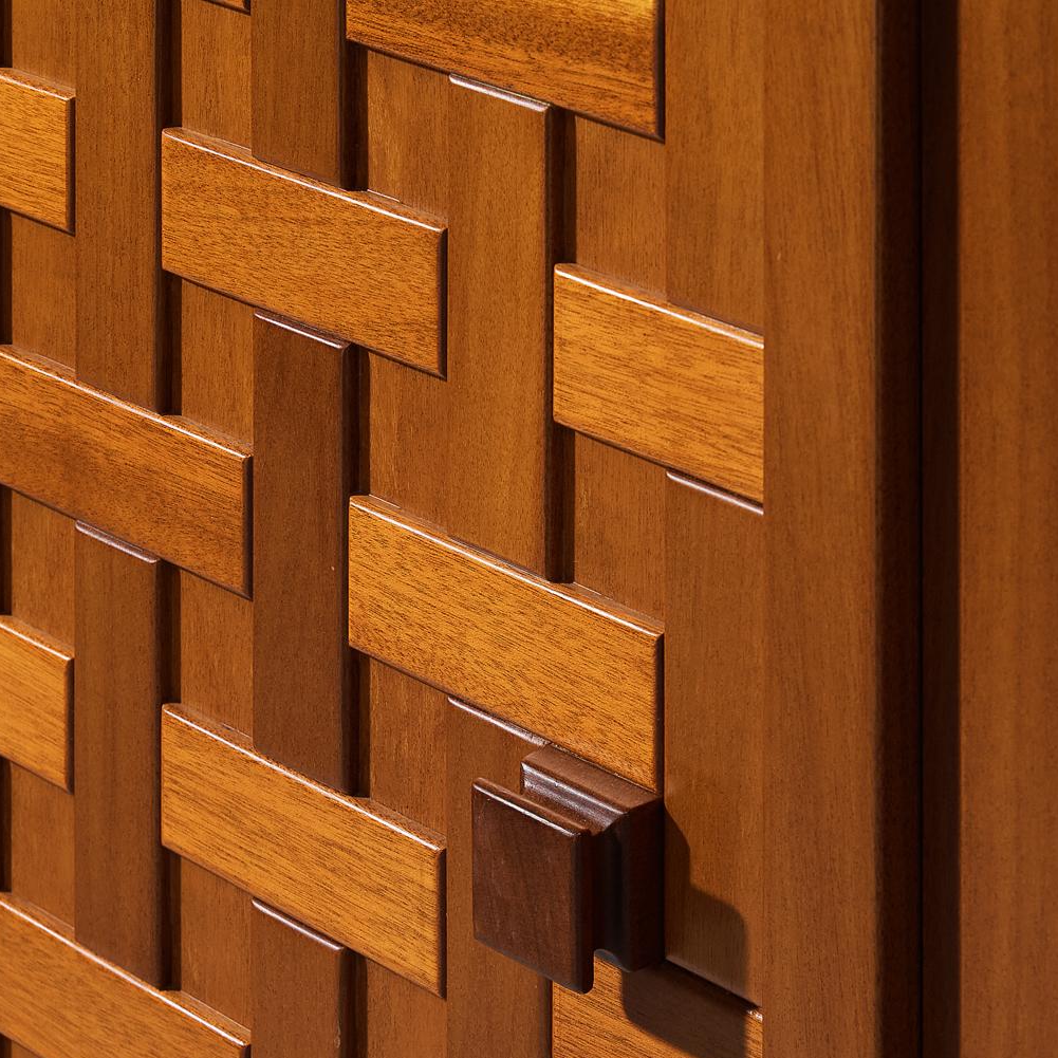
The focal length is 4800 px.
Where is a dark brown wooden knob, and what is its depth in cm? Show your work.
Pixel: (567, 869)
Edge pixels: (535, 752), (591, 987)
Apparent size = √((591 - 535)² + (987 - 752)²) = 242 px
Real size ≈ 3.7 cm
Distance = focal length × real size / apparent size = 4800 × 3.7 / 242 = 73.4 cm
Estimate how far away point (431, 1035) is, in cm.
78.8
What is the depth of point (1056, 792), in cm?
67.7
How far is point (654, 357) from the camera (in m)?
0.722
